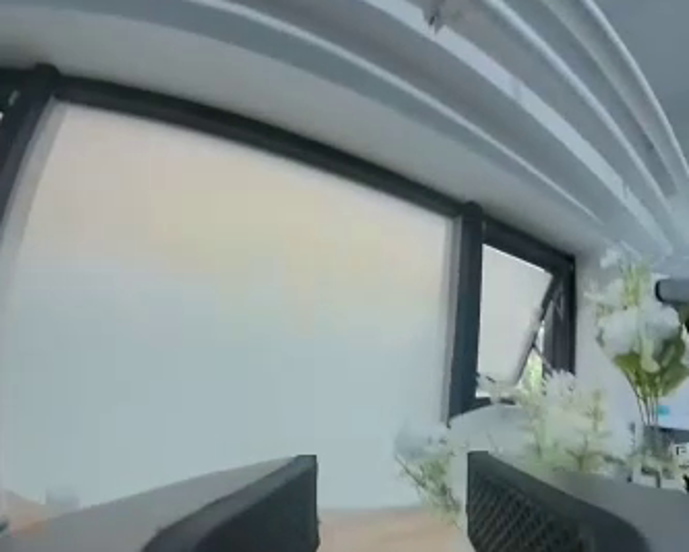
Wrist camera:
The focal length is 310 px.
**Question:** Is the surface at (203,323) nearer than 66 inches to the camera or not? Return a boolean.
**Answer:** True

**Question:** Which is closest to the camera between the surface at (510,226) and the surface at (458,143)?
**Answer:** The surface at (458,143) is nearer.

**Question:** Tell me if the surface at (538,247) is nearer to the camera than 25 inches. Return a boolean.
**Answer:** False

